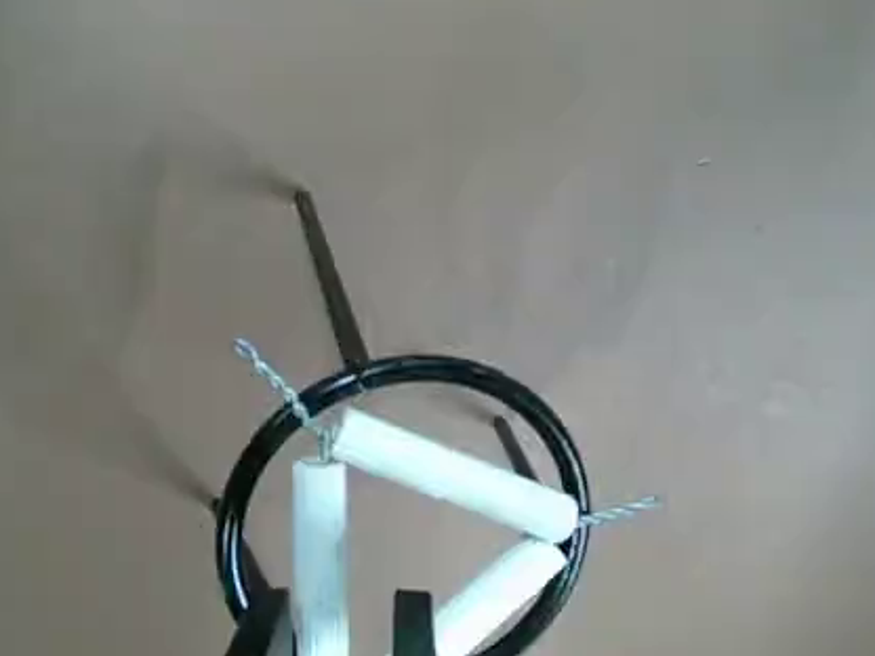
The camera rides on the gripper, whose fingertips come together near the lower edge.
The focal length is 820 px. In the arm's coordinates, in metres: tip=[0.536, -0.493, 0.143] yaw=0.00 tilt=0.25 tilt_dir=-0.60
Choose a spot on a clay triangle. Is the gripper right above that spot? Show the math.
Clay triangle: pixel (419, 539)
Going straight down, the gripper lands at: (345, 635)
Gap right in the image ~ 0.049 m
Gap up in the image ~ -0.058 m (measured in the arm's xy plane; from this camera angle, the point appears above the landing spot)
Image right, in the arm's axes = (cos(yaw), sin(yaw)) = (cos(0.00), sin(0.00)) = (1.000, 0.000)
Image up, in the arm's axes = (-sin(yaw), cos(yaw)) = (0.000, 1.000)
Move = gap right * image right + gap up * image up = 0.049 * (1.000, 0.000) + (-0.058) * (0.000, 1.000) = (0.049, -0.058) m
Target = tip + move = (0.536, -0.493) + (0.049, -0.058) = (0.585, -0.551) m
Distance to move = sqrt(0.049**2 + (-0.058)**2) = 0.076 m
Lined up (within 0.02 m)? 0.076 >= 0.02, so no
